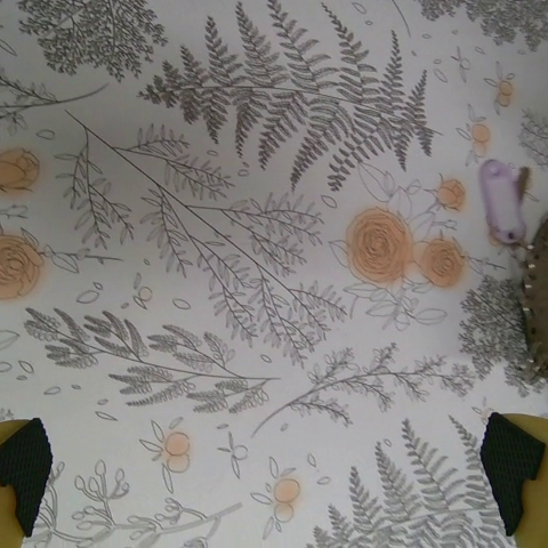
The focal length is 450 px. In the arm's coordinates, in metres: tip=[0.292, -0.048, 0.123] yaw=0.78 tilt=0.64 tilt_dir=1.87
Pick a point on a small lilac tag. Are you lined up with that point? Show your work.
Small lilac tag: at (502, 200)
Where the gripper would land if it went straight down: (181, 378)
Offset right in the picture ~ 0.188 m
Offset up in the picture ~ 0.094 m
Picture right, in the arm's axes = (cos(yaw), sin(yaw)) = (cos(0.78), sin(0.78)) = (0.711, 0.703)
Picture up, in the arm's axes = (-sin(yaw), cos(yaw)) = (-0.703, 0.711)
Move = offset right * picture right + offset up * picture up = 0.188 * (0.711, 0.703) + 0.094 * (-0.703, 0.711) = (0.068, 0.199) m
Goal = tip + move = (0.292, -0.048) + (0.068, 0.199) = (0.360, 0.151) m
Length of the move = sqrt(0.068**2 + 0.199**2) = 0.210 m
Lined up (within 0.02 m)? 0.210 >= 0.02, so no
